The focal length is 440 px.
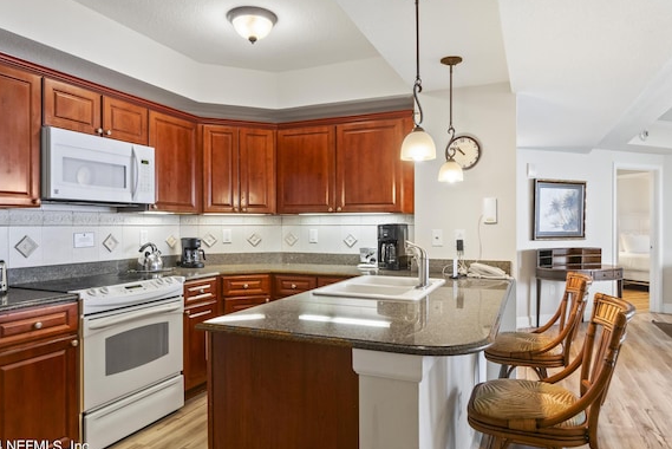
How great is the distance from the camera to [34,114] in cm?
245

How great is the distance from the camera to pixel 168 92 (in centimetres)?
328

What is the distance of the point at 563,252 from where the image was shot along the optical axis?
5381 millimetres

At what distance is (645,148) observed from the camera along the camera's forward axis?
220 inches

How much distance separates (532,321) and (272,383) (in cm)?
492

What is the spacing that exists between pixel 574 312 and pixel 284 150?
8.54 ft

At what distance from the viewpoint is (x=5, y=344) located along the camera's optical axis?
202cm

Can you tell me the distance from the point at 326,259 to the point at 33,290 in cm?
226

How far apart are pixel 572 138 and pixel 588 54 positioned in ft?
9.19

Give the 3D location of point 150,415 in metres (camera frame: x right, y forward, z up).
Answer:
(-1.14, 2.71, -1.17)

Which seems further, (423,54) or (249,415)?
(423,54)

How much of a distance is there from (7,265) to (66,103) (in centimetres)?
101

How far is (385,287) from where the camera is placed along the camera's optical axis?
2.52 metres

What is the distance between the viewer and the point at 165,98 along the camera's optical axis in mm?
3329

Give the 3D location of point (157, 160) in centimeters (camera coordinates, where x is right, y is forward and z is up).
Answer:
(-132, 324, 48)

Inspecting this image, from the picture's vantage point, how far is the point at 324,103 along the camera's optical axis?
364 centimetres

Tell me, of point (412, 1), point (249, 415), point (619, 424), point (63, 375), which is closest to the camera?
point (249, 415)

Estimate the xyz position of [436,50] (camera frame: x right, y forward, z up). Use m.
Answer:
(0.57, 2.48, 1.00)

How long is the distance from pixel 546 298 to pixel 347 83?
3.95 meters

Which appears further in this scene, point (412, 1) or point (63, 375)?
point (63, 375)

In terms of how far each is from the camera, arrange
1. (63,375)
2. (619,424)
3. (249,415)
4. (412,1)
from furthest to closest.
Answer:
(619,424), (63,375), (412,1), (249,415)

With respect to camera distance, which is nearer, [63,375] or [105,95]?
[63,375]

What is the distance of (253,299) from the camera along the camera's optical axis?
3.48m
